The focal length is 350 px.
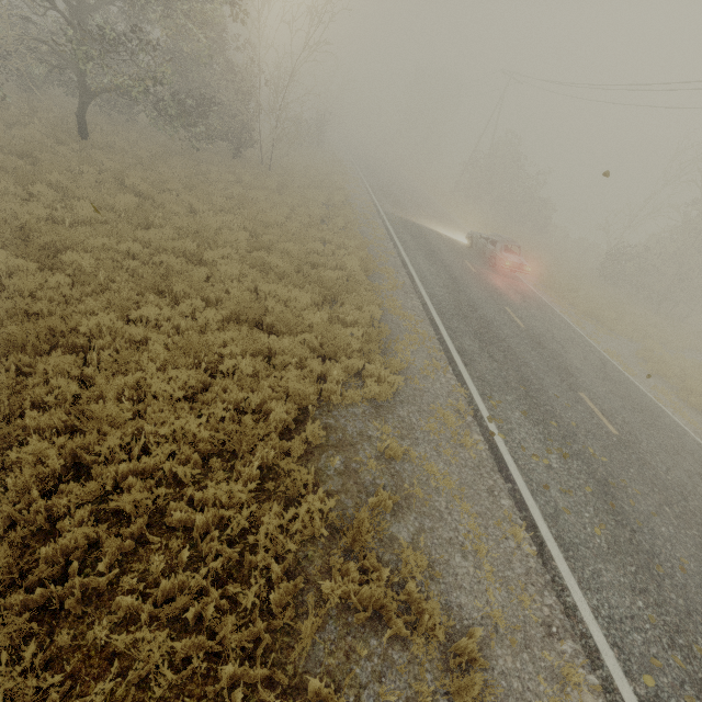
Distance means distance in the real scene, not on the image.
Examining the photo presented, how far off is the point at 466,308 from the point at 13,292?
12.0 m

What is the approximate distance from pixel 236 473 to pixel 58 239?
7.31 metres

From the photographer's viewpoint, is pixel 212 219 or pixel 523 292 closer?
pixel 212 219

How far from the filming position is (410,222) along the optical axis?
21562mm

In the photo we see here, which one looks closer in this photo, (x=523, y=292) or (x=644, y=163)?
(x=523, y=292)

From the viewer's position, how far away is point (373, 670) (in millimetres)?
3764

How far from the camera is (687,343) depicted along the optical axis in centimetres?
1892

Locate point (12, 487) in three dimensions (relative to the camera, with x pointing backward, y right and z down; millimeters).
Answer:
(-3912, -3772, 1522)

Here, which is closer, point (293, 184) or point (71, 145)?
point (71, 145)

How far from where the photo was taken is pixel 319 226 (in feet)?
47.5

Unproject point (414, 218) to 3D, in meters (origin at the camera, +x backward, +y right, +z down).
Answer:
(-22.50, 4.04, -8.47)

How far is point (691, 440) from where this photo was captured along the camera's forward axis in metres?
9.77

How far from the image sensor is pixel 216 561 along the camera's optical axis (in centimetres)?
431

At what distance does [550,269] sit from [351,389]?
2155 cm

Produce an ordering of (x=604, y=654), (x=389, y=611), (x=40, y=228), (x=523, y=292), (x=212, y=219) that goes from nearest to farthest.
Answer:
(x=389, y=611), (x=604, y=654), (x=40, y=228), (x=212, y=219), (x=523, y=292)

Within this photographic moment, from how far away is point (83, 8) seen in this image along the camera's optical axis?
42.8ft

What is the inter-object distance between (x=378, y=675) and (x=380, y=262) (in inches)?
510

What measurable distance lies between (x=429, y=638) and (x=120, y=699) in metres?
3.12

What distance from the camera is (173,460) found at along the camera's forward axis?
5.18 m

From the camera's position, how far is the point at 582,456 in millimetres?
7512

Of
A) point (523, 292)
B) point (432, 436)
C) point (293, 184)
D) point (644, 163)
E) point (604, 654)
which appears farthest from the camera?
point (644, 163)

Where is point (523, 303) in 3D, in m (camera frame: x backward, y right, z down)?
(-15.06, 7.41, -2.05)
